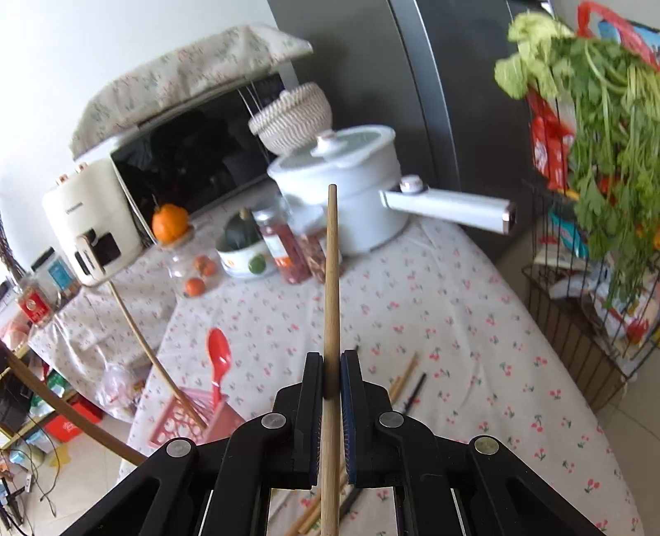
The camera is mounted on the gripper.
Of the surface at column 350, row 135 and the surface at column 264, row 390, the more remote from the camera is the surface at column 350, row 135.
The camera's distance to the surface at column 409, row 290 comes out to 0.442 metres.
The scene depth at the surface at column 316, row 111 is 0.533 metres.
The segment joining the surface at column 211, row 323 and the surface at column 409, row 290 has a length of 0.349 metres.
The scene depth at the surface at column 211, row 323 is 0.522 metres.
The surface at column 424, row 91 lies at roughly 0.542 metres from the camera.
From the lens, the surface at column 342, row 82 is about 0.736 metres away.
